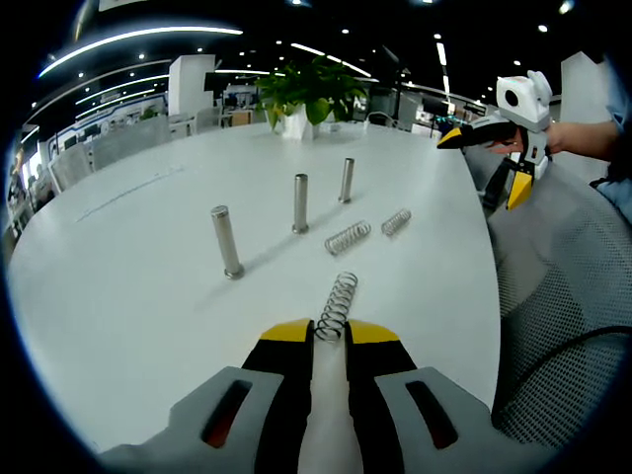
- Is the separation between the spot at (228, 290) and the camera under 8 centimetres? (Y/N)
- N
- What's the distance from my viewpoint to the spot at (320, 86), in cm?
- 50.4 centimetres
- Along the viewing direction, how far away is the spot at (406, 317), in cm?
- 13.2 centimetres
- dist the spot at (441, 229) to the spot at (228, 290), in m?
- 0.245 metres
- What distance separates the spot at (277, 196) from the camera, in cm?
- 27.5 centimetres
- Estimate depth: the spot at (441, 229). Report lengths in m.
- 0.237 metres
